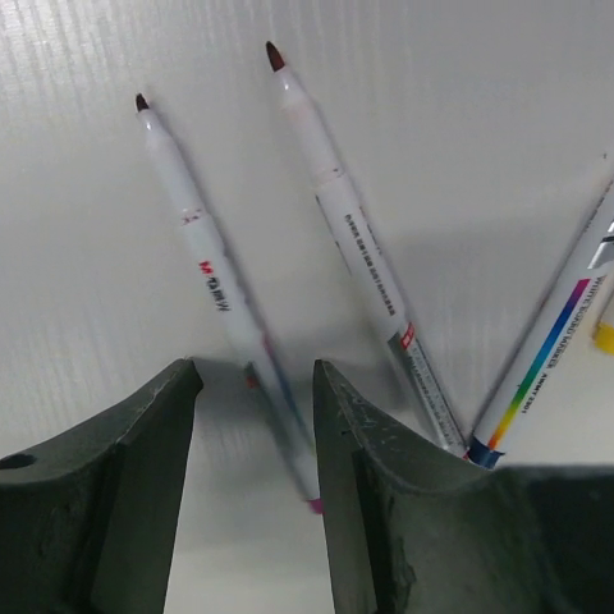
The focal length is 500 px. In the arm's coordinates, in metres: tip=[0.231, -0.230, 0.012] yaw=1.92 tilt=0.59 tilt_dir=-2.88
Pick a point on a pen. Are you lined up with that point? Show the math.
Pen: pixel (339, 201)
Spot straight below the gripper: (277, 373)
Gap right in the picture ≈ 0.016 m
Gap up in the picture ≈ 0.050 m
Picture right, in the arm's axes = (cos(yaw), sin(yaw)) = (cos(1.92), sin(1.92)) = (-0.342, 0.940)
Picture up, in the arm's axes = (-sin(yaw), cos(yaw)) = (-0.940, -0.342)
Move = gap right · picture right + gap up · picture up = 0.016 · (-0.342, 0.940) + 0.050 · (-0.940, -0.342) = (-0.052, -0.002) m
New position = tip + move = (0.231, -0.230) + (-0.052, -0.002) = (0.179, -0.232) m
Distance to move = √((-0.052)² + (-0.002)²) = 0.052 m
Lined up (within 0.02 m)? 0.052 ≥ 0.02, so no
